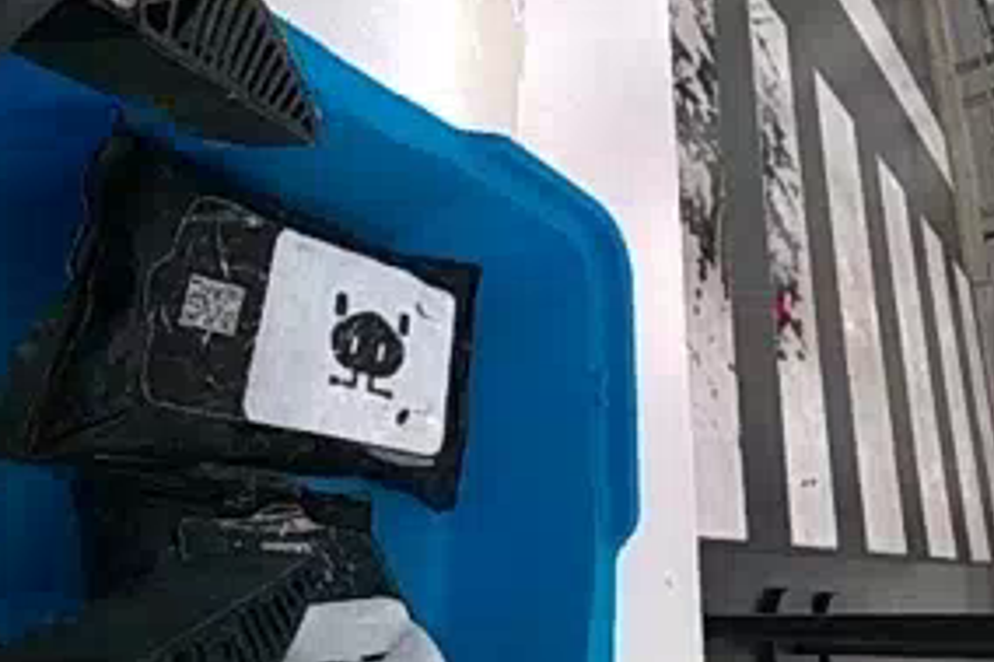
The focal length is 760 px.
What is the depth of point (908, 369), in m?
3.843
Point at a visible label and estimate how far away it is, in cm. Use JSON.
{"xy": [351, 355], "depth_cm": 22.3}
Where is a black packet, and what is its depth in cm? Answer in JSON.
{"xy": [250, 341], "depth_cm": 20.0}
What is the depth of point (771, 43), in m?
3.135
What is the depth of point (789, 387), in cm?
257.1
